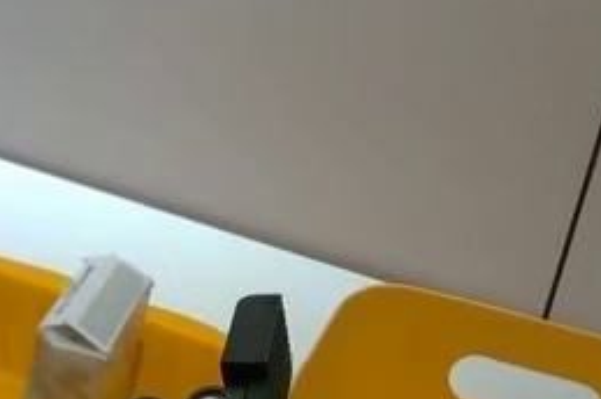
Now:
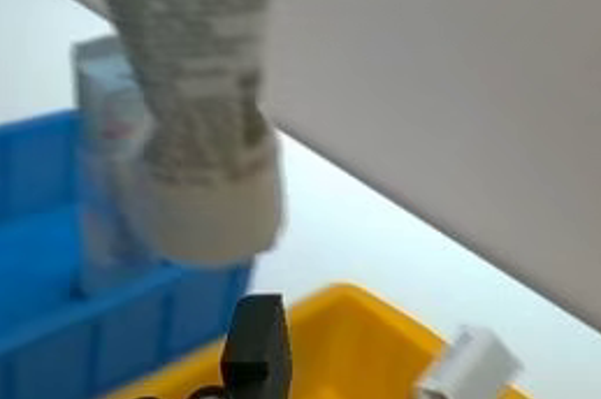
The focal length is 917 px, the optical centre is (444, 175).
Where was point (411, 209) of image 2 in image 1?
[49, 168]
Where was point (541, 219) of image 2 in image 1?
[180, 147]
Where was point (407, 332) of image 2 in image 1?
[40, 282]
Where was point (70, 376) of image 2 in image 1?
out of view
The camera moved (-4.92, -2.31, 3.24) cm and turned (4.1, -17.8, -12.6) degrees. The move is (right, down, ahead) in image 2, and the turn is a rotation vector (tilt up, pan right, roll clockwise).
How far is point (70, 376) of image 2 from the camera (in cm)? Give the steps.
Match in image 1: out of view, so can't triangulate
Depth: about 45.2 cm
